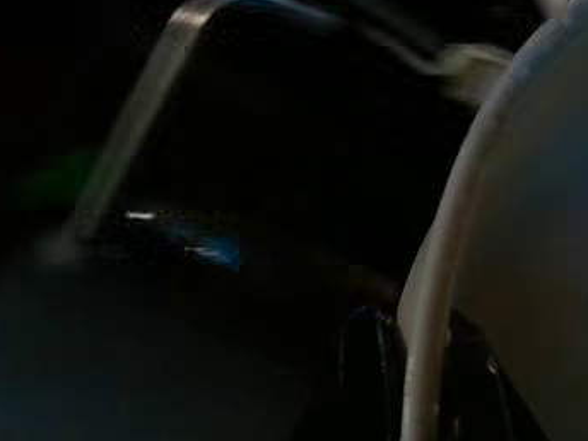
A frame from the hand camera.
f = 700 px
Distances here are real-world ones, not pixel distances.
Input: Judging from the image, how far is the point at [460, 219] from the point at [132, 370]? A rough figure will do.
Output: About 7 inches.
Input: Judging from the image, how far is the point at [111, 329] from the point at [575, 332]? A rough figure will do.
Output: About 6 inches.
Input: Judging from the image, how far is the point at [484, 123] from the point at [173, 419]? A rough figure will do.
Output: About 7 inches.
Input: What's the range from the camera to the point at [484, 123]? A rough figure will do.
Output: About 3 inches.
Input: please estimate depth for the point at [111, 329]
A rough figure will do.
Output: About 9 inches.
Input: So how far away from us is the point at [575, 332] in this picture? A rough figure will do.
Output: About 5 inches.
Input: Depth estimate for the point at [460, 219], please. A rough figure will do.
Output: About 3 inches.
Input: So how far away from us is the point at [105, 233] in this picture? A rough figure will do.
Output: About 9 inches.
